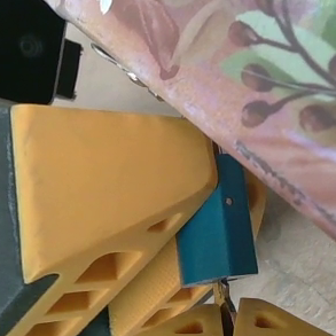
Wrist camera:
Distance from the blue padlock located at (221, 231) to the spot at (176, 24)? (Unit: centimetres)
4.2 centimetres.

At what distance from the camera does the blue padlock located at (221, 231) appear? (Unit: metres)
0.088 metres.

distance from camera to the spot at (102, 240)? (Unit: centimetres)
8.3 centimetres.

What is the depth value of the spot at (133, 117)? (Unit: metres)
0.092 metres.

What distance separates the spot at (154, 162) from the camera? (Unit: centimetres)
8.9 centimetres.

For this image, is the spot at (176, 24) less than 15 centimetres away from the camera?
Yes.

